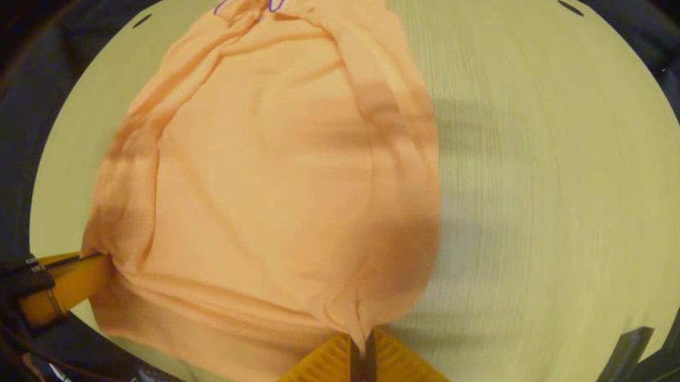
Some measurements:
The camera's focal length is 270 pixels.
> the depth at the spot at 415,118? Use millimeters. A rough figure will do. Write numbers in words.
One hundred fifty-five millimetres
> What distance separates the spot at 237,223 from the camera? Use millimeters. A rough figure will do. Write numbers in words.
One hundred fifty-four millimetres
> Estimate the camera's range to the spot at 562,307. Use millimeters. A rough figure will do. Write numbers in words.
One hundred eleven millimetres
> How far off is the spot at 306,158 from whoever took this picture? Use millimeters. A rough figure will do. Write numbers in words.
One hundred fifty-eight millimetres
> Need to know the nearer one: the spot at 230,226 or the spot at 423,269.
The spot at 423,269
